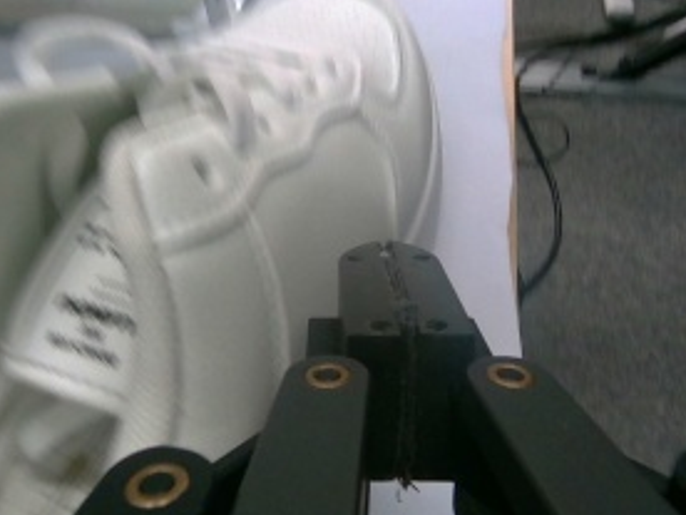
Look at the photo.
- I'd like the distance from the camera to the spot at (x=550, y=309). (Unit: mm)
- The spot at (x=550, y=309) sits about 921 mm away.
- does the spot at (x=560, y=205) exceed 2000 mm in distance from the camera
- No.
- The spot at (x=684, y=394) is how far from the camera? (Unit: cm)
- Around 83.3 cm.
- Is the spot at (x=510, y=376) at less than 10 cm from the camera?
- Yes.
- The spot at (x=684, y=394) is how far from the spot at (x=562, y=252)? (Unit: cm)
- Around 29.6 cm.
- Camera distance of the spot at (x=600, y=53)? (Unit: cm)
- About 130.6 cm from the camera.
